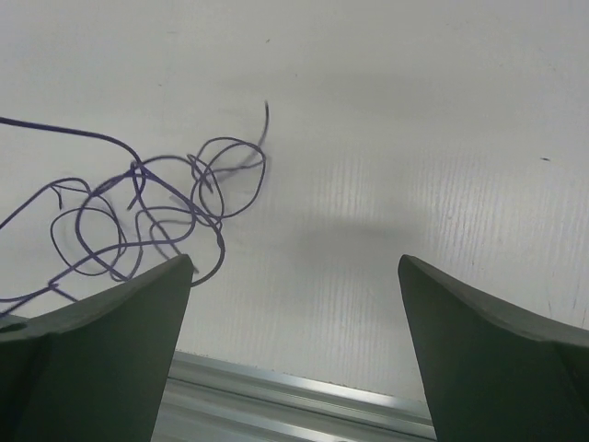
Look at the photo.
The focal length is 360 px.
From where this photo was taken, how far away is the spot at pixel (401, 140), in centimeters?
26 cm
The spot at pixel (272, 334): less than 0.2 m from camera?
no
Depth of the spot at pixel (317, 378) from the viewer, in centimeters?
28 cm
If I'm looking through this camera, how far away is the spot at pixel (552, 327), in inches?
3 in
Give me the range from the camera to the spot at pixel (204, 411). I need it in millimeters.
306 mm
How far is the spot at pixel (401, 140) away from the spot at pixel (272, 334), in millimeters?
178 mm
